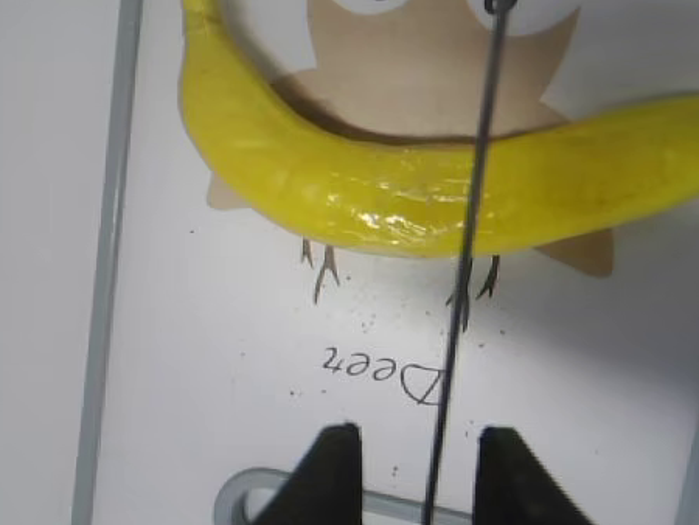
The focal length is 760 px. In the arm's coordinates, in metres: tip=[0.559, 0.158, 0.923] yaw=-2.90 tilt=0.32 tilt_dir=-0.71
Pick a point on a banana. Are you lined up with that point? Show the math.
Banana: pixel (612, 168)
Going straight down, the gripper lands at: (494, 339)
Offset right in the image ≈ 0.035 m
Offset up in the image ≈ 0.056 m
Image right, in the arm's axes = (cos(yaw), sin(yaw)) = (cos(-2.90), sin(-2.90)) = (-0.971, -0.239)
Image up, in the arm's axes = (-sin(yaw), cos(yaw)) = (0.239, -0.971)
Move = offset right × image right + offset up × image up = 0.035 × (-0.971, -0.239) + 0.056 × (0.239, -0.971) = (-0.021, -0.063) m
Goal = tip + move = (0.559, 0.158) + (-0.021, -0.063) = (0.538, 0.095) m
Distance to move = √((-0.021)² + (-0.063)²) = 0.066 m
Lined up (within 0.02 m)? 0.066 ≥ 0.02, so no
